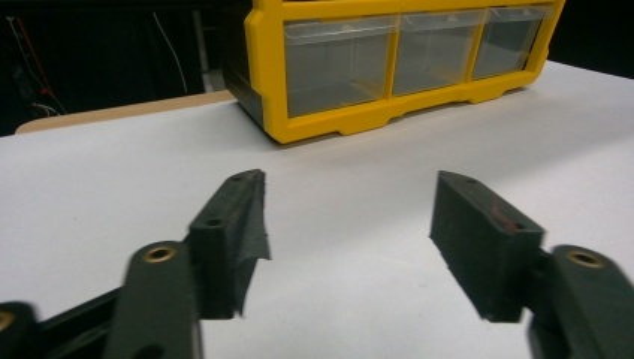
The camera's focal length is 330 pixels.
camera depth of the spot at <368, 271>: 7.2 in.
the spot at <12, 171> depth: 10.5 in.
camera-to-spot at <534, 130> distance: 13.6 in.
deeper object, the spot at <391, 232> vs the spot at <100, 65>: The spot at <100, 65>.
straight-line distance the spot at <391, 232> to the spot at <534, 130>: 9.6 in.
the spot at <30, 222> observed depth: 8.5 in.
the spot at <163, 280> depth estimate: 2.4 in.
